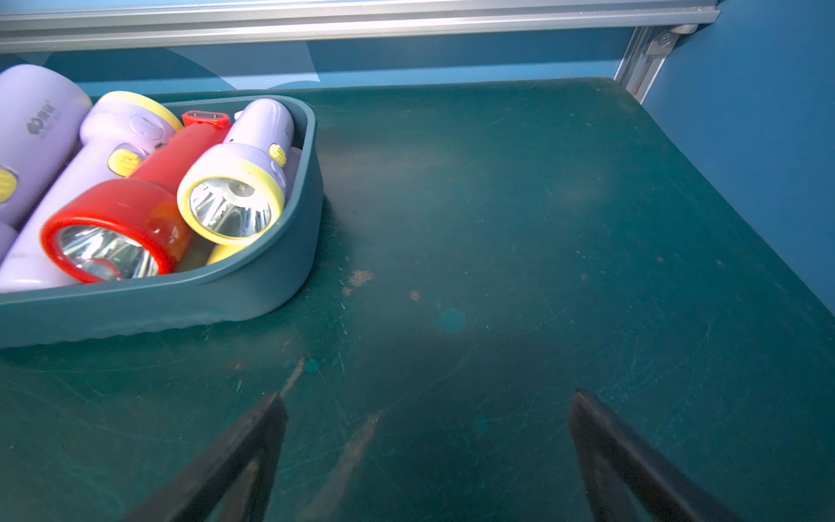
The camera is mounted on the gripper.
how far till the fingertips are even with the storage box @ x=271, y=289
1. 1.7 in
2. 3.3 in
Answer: 2.
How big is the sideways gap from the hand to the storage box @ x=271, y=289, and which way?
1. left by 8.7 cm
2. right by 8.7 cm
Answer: 1.
